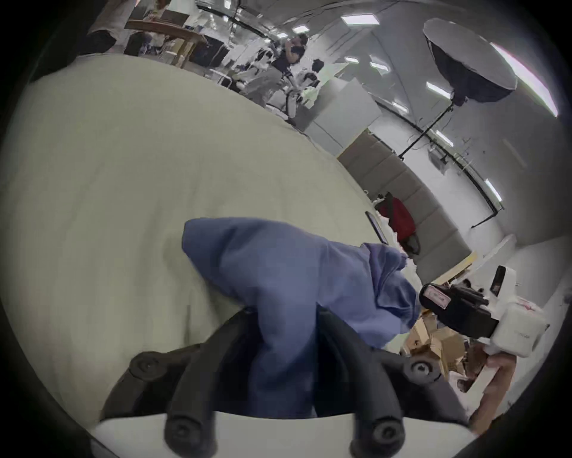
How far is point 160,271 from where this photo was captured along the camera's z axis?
86mm

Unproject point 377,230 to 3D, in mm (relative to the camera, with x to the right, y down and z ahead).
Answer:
(353, 2, 594)

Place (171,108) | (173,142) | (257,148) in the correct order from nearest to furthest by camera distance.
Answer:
(173,142), (171,108), (257,148)

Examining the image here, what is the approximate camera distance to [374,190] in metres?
0.981

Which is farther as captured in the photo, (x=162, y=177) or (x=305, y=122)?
(x=305, y=122)

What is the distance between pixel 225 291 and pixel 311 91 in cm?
380.5

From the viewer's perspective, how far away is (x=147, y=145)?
0.132 m

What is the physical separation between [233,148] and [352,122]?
343.3 cm

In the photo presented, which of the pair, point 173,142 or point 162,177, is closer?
point 162,177

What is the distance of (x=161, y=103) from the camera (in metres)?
0.195

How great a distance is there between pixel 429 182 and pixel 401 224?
626.6 centimetres

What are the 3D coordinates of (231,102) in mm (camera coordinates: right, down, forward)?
(-188, -437, 459)

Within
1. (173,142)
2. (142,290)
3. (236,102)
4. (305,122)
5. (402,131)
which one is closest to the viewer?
(142,290)

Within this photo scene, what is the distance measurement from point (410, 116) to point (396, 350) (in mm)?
8356

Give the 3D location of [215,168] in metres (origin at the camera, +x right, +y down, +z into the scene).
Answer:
(-0.088, -0.076, 0.190)

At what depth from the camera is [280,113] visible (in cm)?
239.3

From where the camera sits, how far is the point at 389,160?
0.923m

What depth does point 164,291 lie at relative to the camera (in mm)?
81

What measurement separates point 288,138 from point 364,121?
10.434 ft

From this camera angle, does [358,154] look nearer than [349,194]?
No

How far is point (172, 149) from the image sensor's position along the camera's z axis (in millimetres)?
157

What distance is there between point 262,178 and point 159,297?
0.211 m

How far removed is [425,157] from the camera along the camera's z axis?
15.370 ft
